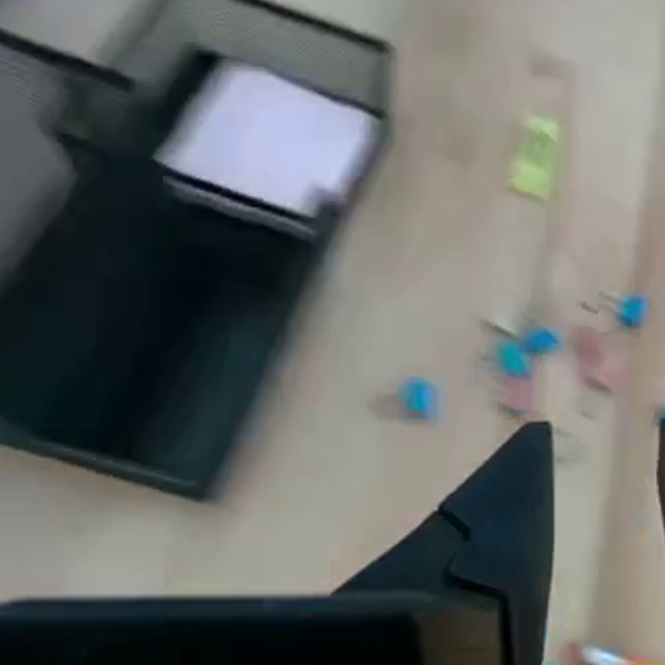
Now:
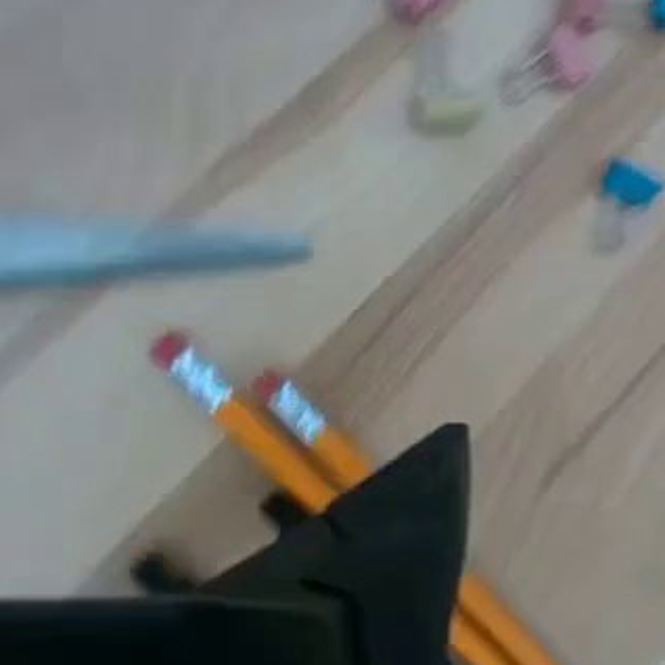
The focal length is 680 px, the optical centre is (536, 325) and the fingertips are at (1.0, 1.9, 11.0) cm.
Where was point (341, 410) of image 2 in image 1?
[625, 644]
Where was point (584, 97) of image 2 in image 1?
[623, 388]
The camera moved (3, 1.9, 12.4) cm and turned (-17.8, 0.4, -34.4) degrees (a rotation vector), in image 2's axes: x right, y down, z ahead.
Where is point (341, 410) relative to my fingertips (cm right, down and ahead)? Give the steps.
Match in image 1: (625, 644)
Lens distortion: small
Corrected for the turn = (625, 644) rotated by (17.8, -0.4, 34.4) degrees = (493, 417)
Shift in x = 493 - 341 = 152 px
Pixels from centre = 493 - 536 = -43 px
Depth = (focal length · move right - pixels from centre · move ahead) / shift = (680 · 3 - (-43) · 12.4) / 152 = (2040 - (-533.2)) / 152 = 2573.2 / 152 = 16.9 cm
Right of the camera = (x - centre x) · depth / focal length = (341 - 536) · 16.9 / 680 = -4.8 cm
Down from the camera = (y - centre y) · depth / focal length = (410 - 325) · 16.9 / 680 = 2.1 cm
From the fingertips = (right, down, depth) - fingertips = (-4.8, 2.1, 16.9) - (1.0, 1.9, 11.0) = (-5.8, 0.2, 5.9) cm
Between the fingers? no
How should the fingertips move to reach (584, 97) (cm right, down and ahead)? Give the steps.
Match in image 1: (623, 388)
Lens distortion: small
Corrected for the turn = (623, 388) rotated by (17.8, -0.4, 34.4) degrees = (630, 225)
Shift in y = 225 - 97 = 128 px
Pixels from centre = 225 - 325 = -100 px
Depth = (focal length · move down - pixels from centre · move ahead) / shift = (680 · 1.9 - (-100) · 12.4) / 128 = (1292 - (-1240)) / 128 = 2532 / 128 = 19.8 cm
Right of the camera = (x - centre x) · depth / focal length = (584 - 536) · 19.8 / 680 = 1.4 cm
Down from the camera = (y - centre y) · depth / focal length = (97 - 325) · 19.8 / 680 = -6.6 cm
From the fingertips = (right, down, depth) - fingertips = (1.4, -6.6, 19.8) - (1.0, 1.9, 11.0) = (0.4, -8.5, 8.8) cm
Between the fingers? no
